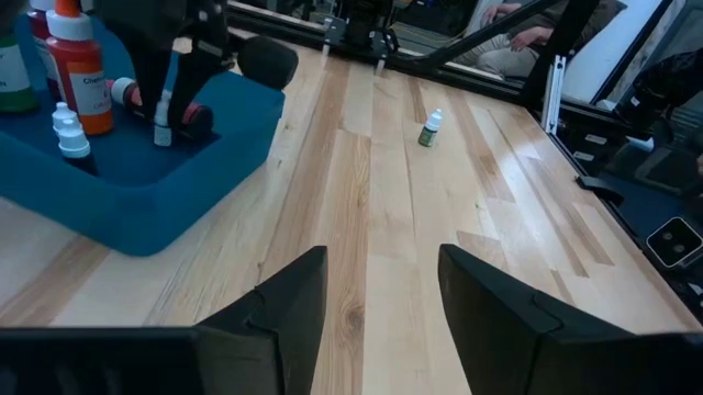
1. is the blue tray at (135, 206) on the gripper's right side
No.
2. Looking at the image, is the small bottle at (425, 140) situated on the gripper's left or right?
Right.
